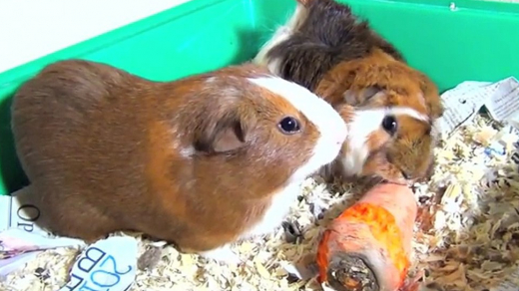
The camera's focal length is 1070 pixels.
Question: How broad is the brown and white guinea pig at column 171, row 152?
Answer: 11.0 centimeters

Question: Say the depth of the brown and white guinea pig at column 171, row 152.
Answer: 72.6 centimeters

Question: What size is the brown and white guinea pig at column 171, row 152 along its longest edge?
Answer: 22.1 centimeters

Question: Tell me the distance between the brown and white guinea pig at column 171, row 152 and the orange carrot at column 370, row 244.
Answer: 14.8 centimeters

